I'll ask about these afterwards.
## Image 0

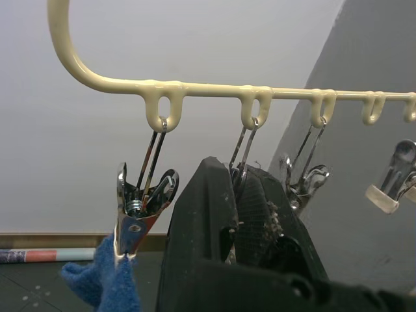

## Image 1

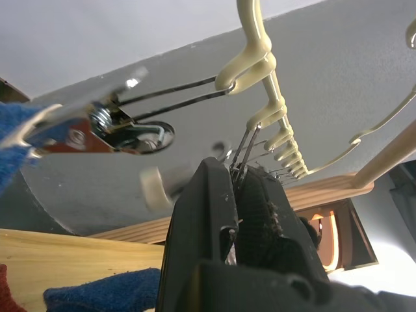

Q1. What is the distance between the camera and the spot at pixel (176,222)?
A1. The depth is 2.8 in.

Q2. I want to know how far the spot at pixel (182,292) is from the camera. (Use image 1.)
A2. I'd estimate 2.1 in.

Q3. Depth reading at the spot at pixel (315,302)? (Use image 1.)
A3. The spot at pixel (315,302) sits about 1.9 in away.

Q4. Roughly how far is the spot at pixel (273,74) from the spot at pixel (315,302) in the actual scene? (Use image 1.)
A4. Somewhere around 3.9 in.

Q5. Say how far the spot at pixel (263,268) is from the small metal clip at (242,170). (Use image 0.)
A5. I'd say 1.5 in.

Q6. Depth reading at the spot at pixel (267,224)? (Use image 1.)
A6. The depth is 2.7 in.

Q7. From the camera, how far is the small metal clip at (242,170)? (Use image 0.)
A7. About 3.8 in from the camera.

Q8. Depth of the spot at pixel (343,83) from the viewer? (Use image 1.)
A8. About 23.6 in.

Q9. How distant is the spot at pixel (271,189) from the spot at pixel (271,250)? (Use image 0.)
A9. Estimated: 0.8 in.

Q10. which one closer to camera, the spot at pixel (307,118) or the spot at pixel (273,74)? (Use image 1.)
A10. The spot at pixel (273,74), by the look of it.

